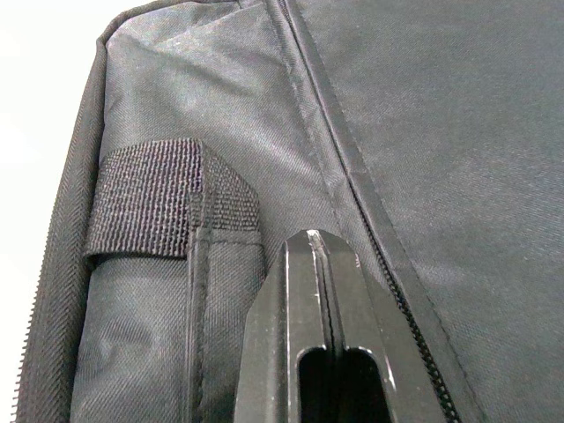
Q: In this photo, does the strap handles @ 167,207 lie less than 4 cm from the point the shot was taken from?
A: no
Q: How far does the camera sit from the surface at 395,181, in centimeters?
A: 11.0 cm
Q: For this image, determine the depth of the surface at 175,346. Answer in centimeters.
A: 7.9 cm
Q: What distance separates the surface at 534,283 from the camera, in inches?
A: 3.5 in
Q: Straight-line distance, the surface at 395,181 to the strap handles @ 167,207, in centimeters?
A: 7.0 cm
